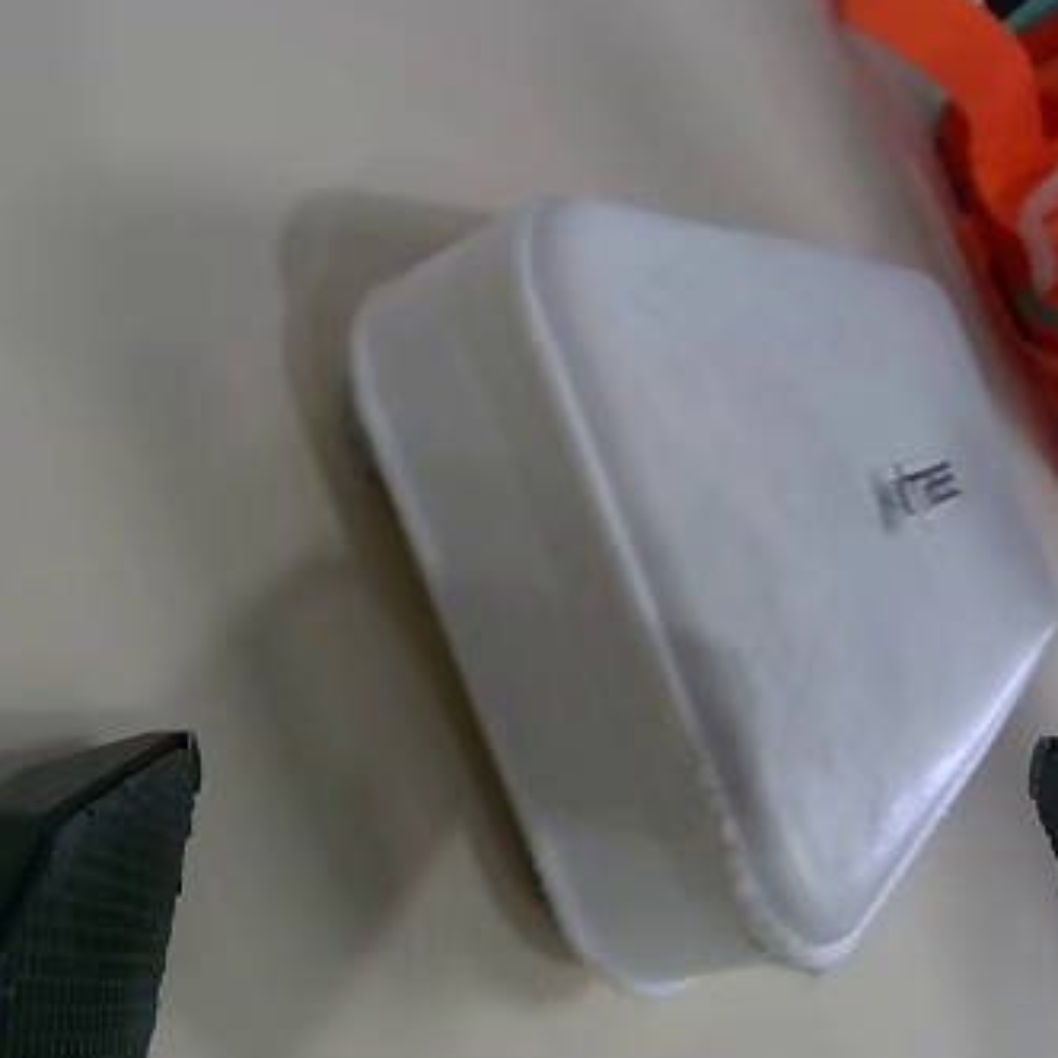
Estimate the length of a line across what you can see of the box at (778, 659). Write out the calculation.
Actual size ≈ 7.5 cm
Edges: (597, 201), (878, 909)
Size in pixels = √((878 - 597)² + (909 - 201)²) = 762 px
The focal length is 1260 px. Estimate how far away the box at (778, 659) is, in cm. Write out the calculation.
Depth = focal length · actual size / size in pixels = 1260 · 7.5 / 762 = 12.4 cm
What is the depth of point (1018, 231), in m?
0.386
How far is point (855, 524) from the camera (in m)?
0.152
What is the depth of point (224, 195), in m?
0.126
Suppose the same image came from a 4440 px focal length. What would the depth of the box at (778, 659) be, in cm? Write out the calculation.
Depth = focal length · actual size / size in pixels = 4440 · 7.5 / 762 = 43.7 cm
